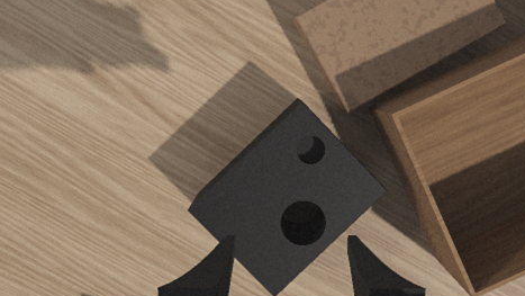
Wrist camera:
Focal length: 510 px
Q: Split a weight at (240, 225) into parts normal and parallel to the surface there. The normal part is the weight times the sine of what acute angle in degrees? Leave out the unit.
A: 90
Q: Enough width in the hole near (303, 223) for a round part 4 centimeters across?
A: No.
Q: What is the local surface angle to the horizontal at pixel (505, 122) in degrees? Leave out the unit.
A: 0
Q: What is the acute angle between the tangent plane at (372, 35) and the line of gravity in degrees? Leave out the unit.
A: 90
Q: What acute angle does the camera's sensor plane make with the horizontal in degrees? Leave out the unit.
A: 8
